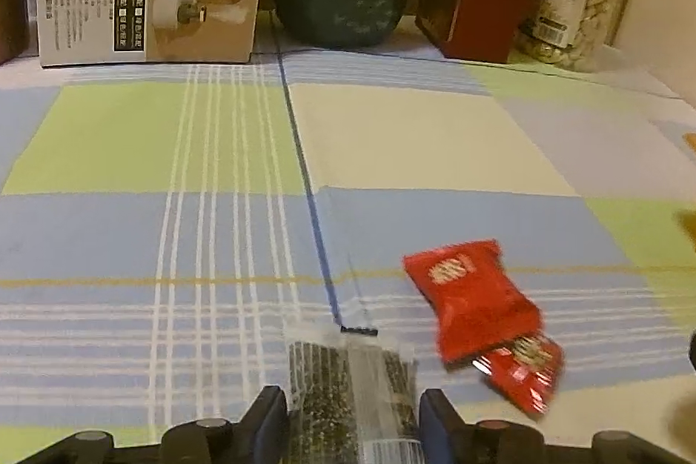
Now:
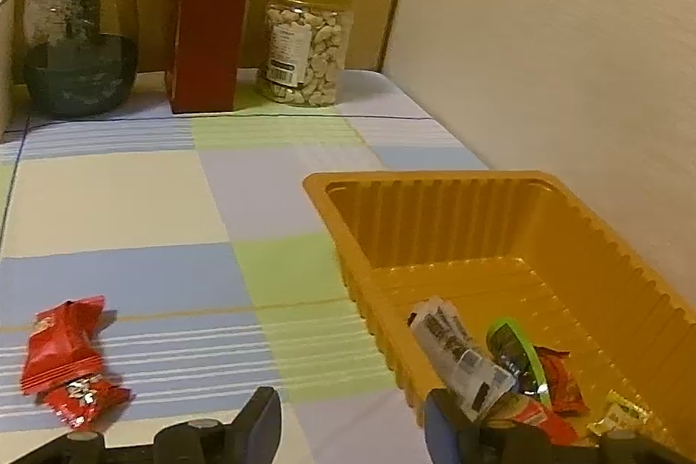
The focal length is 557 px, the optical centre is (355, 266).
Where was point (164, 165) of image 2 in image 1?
[469, 108]
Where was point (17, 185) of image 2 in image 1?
[298, 108]
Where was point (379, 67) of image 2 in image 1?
[612, 44]
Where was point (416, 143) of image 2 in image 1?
[683, 121]
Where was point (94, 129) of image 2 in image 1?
[366, 62]
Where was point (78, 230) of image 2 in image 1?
[406, 165]
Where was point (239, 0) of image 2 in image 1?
out of view
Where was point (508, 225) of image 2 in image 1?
out of view
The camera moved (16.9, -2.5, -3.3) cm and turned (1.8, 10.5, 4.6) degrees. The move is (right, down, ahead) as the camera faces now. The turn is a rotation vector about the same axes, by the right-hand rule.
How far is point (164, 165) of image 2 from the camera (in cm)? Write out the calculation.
In image 1: (469, 108)
Lens distortion: too large to triangulate
Estimated depth ≈ 46.3 cm
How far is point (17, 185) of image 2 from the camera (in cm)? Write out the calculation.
In image 1: (298, 108)
Lens distortion: too large to triangulate
Estimated depth ≈ 40.5 cm
